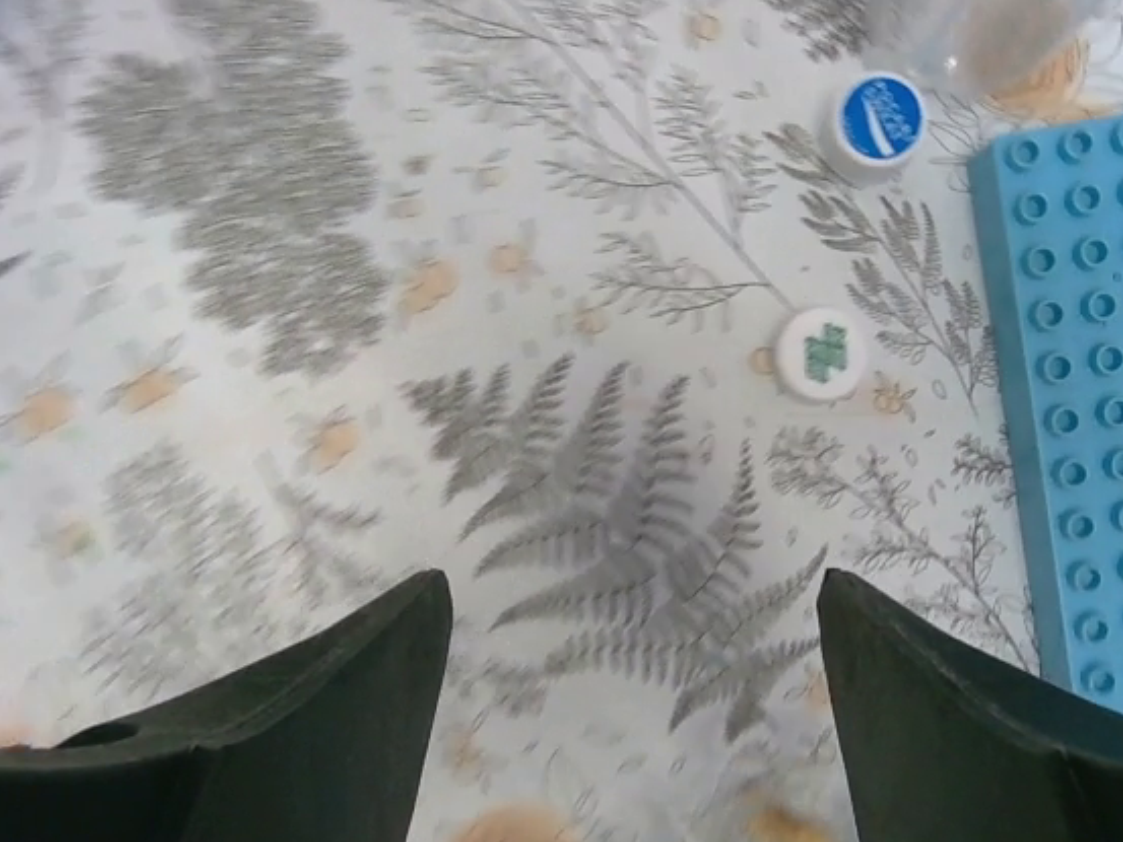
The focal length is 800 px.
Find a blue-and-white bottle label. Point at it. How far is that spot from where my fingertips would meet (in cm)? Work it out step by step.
Where the fingertips would meet: pixel (635, 588), depth ≈ 14.9 cm
Blue-and-white bottle label: pixel (882, 116), depth ≈ 23.9 cm
Ahead = object depth − fingertip depth = 23.9 − 14.9 = 9.0 cm
Right of the fingertips ≈ 7.4 cm
Down from the fingertips ≈ -13.0 cm
Distance = √(ahead² + right² + down²) = √(9.0² + 7.4² + (-13.0)²) = 17.5 cm
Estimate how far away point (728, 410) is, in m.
0.257
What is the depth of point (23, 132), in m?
0.251
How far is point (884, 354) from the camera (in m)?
0.257
